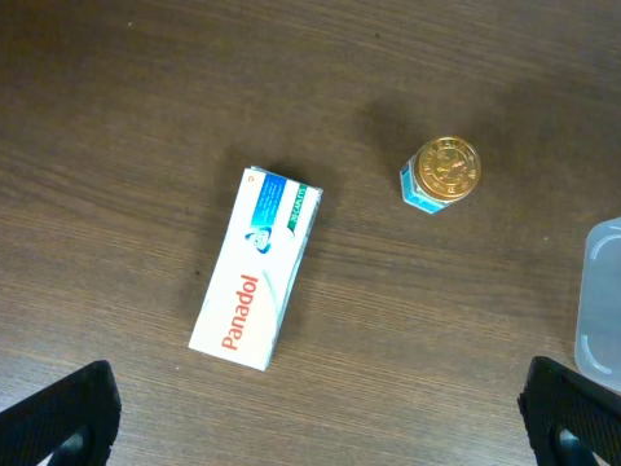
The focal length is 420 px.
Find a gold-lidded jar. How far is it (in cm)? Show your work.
Position in the image: (443, 174)
Endpoints: (417, 152), (462, 198)
Apparent size = sqrt((462 - 417)^2 + (198 - 152)^2) = 64 px
Physical size ≈ 3.9 cm
Distance = focal length * physical size / apparent size = 420 * 3.9 / 64 = 25.6 cm
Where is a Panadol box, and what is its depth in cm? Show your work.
Position in the image: (255, 269)
Endpoints: (227, 360), (285, 178)
Apparent size = sqrt((285 - 227)^2 + (360 - 178)^2) = 191 px
Physical size ≈ 12.1 cm
Distance = focal length * physical size / apparent size = 420 * 12.1 / 191 = 26.6 cm
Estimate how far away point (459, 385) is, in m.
0.29
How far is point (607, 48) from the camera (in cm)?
32.5
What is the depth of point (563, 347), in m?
0.30
